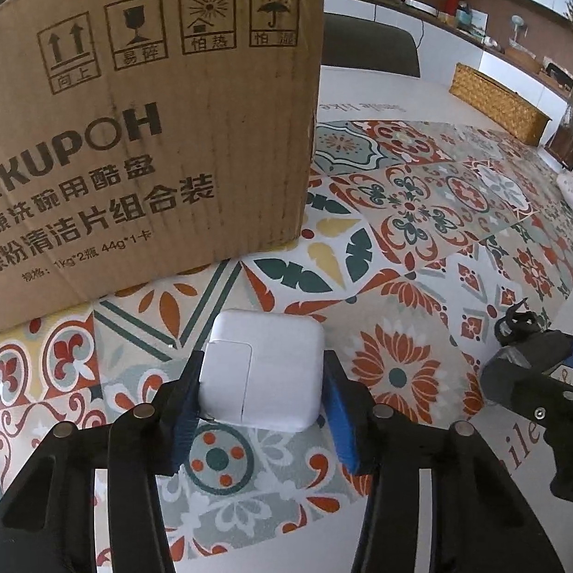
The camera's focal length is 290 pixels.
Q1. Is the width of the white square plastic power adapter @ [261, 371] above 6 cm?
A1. no

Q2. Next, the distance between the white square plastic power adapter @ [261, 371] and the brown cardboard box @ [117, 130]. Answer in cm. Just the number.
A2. 9.4

